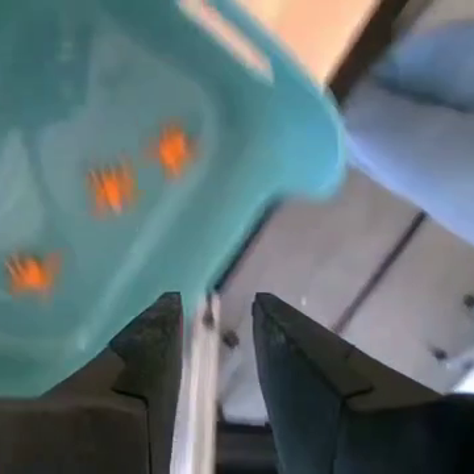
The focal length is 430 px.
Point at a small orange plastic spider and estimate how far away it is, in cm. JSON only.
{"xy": [32, 270], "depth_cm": 22.3}
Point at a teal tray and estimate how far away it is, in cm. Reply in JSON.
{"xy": [62, 80], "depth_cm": 18.7}
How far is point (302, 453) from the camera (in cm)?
7.5
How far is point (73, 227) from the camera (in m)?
0.221
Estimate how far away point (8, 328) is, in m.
0.232
